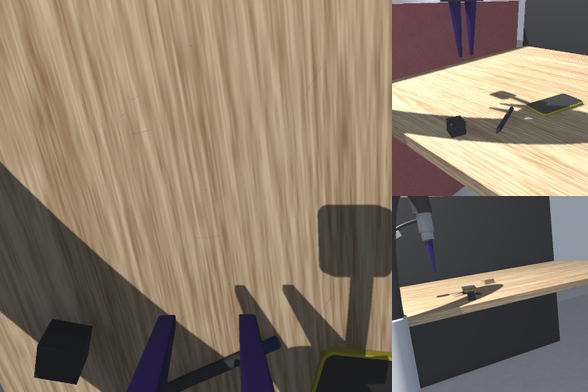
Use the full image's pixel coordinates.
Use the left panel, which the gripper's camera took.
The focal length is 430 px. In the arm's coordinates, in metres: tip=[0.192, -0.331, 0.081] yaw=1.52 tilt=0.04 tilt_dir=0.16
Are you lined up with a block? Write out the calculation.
Block: at (63, 351)
Where the gripper would land: (213, 202)
Gap right in the image ≈ -0.107 m
Gap up in the image ≈ -0.099 m
Image right, in the arm's axes = (cos(yaw), sin(yaw)) = (cos(1.52), sin(1.52)) = (0.051, 0.999)
Image up, in the arm's axes = (-sin(yaw), cos(yaw)) = (-0.999, 0.051)
Move = gap right × image right + gap up × image up = -0.107 × (0.051, 0.999) + (-0.099) × (-0.999, 0.051) = (0.093, -0.112) m
Goal = tip + move = (0.192, -0.331) + (0.093, -0.112) = (0.285, -0.443) m
Length of the move = √(0.093² + (-0.112)²) = 0.146 m
Lined up (within 0.02 m)? 0.146 ≥ 0.02, so no
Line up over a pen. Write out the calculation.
Pen: at (216, 367)
Where the gripper would land: (213, 202)
Gap right in the image ≈ -0.001 m
Gap up in the image ≈ -0.137 m
Image right, in the arm's axes = (cos(yaw), sin(yaw)) = (cos(1.52), sin(1.52)) = (0.051, 0.999)
Image up, in the arm's axes = (-sin(yaw), cos(yaw)) = (-0.999, 0.051)
Move = gap right × image right + gap up × image up = -0.001 × (0.051, 0.999) + (-0.137) × (-0.999, 0.051) = (0.137, -0.008) m
Goal = tip + move = (0.192, -0.331) + (0.137, -0.008) = (0.329, -0.339) m
Length of the move = √(0.137² + (-0.008)²) = 0.137 m
Lined up already (within 0.02 m)? 0.137 ≥ 0.02, so no
